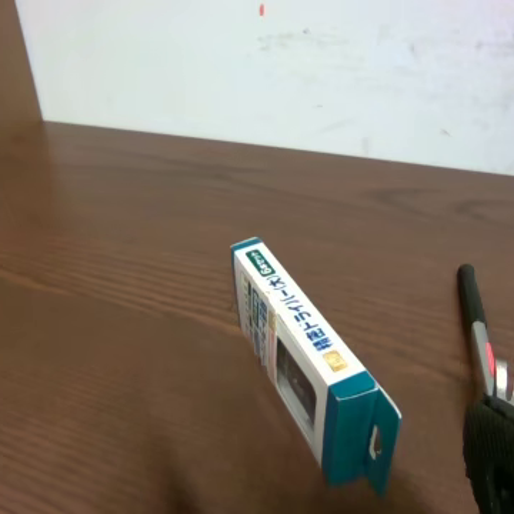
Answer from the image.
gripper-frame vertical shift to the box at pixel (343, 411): 8 centimeters down.
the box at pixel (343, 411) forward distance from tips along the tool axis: 9 centimeters.
